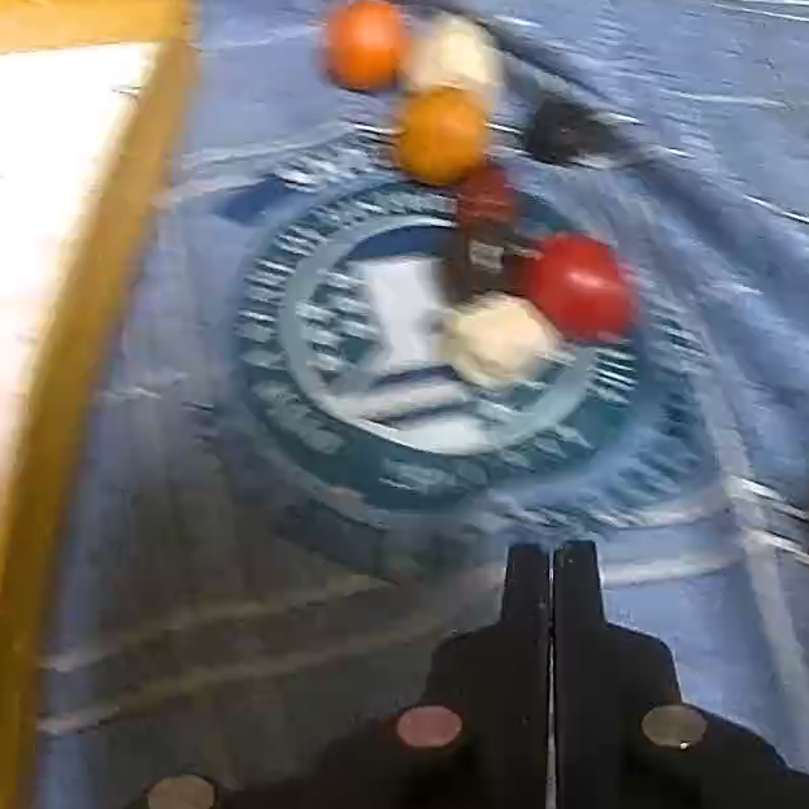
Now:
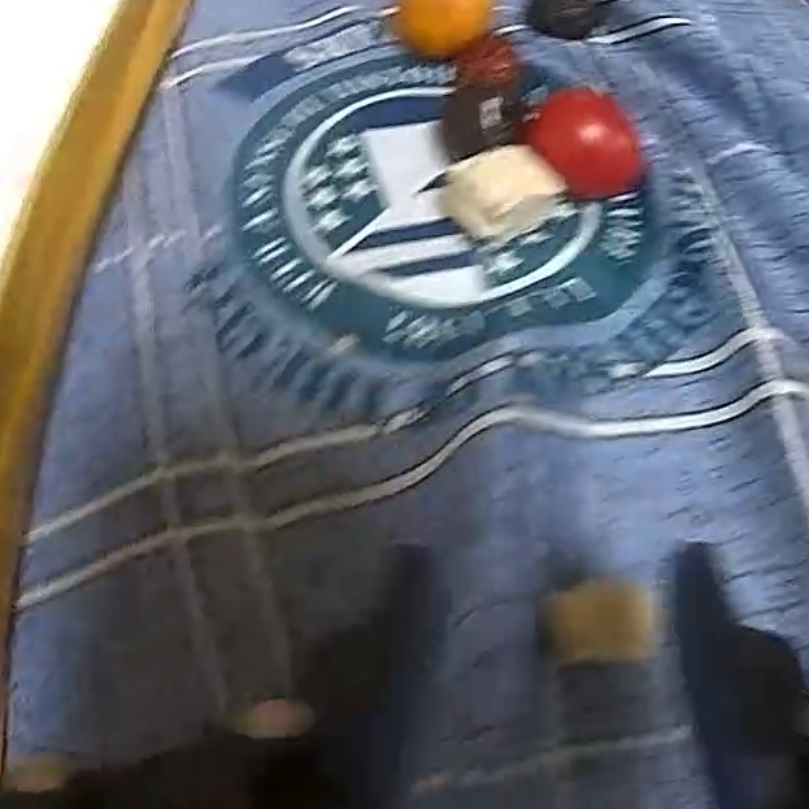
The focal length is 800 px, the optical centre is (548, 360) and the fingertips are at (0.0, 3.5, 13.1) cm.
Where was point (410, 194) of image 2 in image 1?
[410, 337]
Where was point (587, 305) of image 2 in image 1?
[581, 455]
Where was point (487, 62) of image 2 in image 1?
[483, 195]
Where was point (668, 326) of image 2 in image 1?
[658, 474]
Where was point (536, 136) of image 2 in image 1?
[531, 286]
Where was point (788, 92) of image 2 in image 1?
[779, 231]
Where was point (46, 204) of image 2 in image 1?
[58, 335]
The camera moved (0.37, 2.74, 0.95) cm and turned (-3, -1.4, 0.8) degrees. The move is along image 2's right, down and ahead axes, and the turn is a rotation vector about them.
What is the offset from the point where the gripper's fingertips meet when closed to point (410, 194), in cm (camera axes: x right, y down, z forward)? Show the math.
In image 1: (410, 337)
Lens distortion: small
Corrected for the turn = (410, 337) rotated by (3, 1.4, -0.8) degrees = (429, 297)
Disparity in y = 297 - 194 = 103 px
Pixels from centre = 297 - 360 = -63 px
Depth = (focal length · move down - pixels from centre · move ahead) / disparity = (800 · 2.74 - (-63) · 0.95) / 103 = (2192 - (-59.85)) / 103 = 2251.85 / 103 = 21.9 cm
Right of the camera ≈ -3.9 cm
Down from the camera ≈ -4.7 cm
Offset = (right, down, depth) - fingertips = (-3.9, -4.7, 21.9) - (0.0, 3.5, 13.1) = (-3.9, -8.2, 8.8) cm
Between the fingers? no
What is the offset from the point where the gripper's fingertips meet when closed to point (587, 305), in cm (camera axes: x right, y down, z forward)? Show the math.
In image 1: (581, 455)
Lens distortion: small
Corrected for the turn = (581, 455) rotated by (3, 1.4, -0.8) degrees = (601, 412)
Disparity in y = 412 - 305 = 107 px
Pixels from centre = 412 - 360 = 52 px
Depth = (focal length · move down - pixels from centre · move ahead) / disparity = (800 · 2.74 - 52 · 0.95) / 107 = (2192 - 49.4) / 107 = 2142.6 / 107 = 20.0 cm
Right of the camera = (x - centre x) · depth / focal length = (587 - 548) · 20.0 / 800 = 1.0 cm
Down from the camera = (y - centre y) · depth / focal length = (305 - 360) · 20.0 / 800 = -1.4 cm
Offset = (right, down, depth) - fingertips = (1.0, -1.4, 20.0) - (0.0, 3.5, 13.1) = (1.0, -4.9, 6.9) cm
Between the fingers? no
